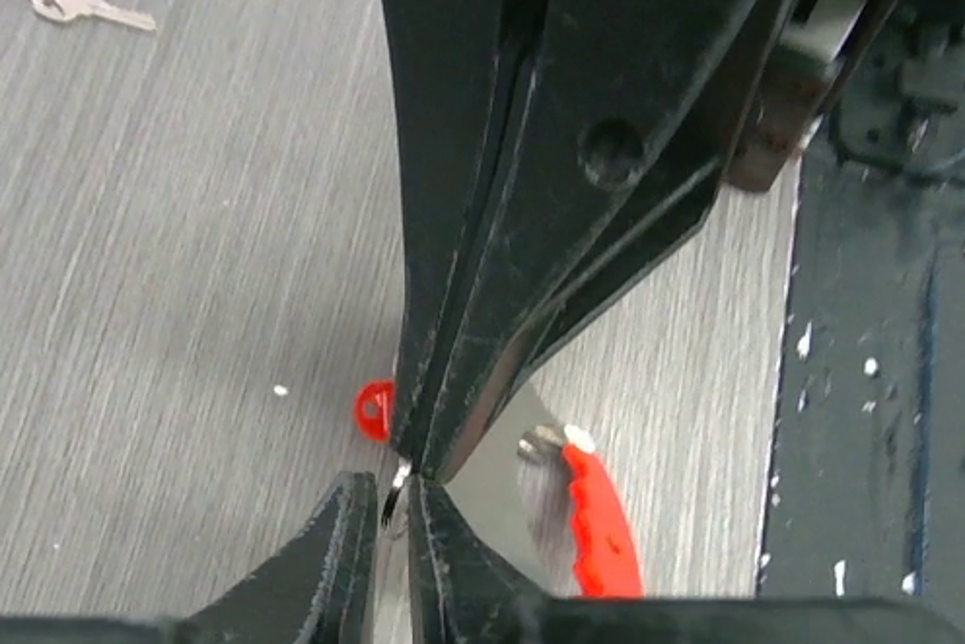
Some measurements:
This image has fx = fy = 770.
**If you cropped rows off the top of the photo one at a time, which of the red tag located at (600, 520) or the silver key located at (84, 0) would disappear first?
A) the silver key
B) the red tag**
A) the silver key

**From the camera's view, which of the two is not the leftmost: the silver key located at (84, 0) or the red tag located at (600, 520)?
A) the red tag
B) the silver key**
A) the red tag

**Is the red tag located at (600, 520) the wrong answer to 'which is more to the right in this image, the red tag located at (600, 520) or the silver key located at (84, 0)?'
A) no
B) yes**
A) no

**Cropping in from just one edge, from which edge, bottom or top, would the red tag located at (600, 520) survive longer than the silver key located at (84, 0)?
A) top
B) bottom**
A) top

